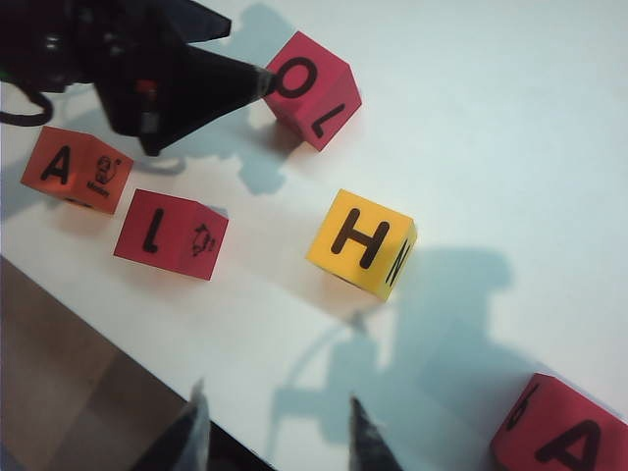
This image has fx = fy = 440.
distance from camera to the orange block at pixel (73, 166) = 13.4in.
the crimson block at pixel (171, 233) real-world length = 2.7in.
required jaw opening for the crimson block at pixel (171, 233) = 1.9in.
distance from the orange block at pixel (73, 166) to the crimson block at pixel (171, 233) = 4.2in.
